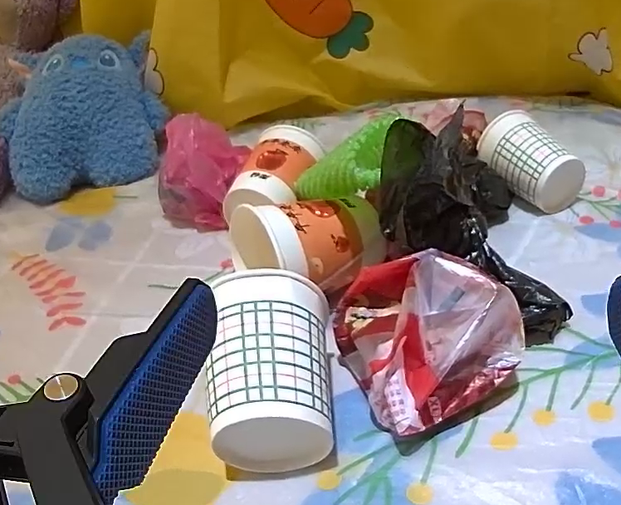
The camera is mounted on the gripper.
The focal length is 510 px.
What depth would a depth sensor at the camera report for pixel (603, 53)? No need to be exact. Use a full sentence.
The depth of pixel (603, 53) is 470 mm.

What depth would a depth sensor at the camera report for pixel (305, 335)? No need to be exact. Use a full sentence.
The depth of pixel (305, 335) is 224 mm.

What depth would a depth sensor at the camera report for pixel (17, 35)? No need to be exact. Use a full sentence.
The depth of pixel (17, 35) is 534 mm.

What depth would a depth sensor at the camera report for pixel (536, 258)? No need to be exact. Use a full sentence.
The depth of pixel (536, 258) is 324 mm.

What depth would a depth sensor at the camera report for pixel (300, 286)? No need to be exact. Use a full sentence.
The depth of pixel (300, 286) is 242 mm.

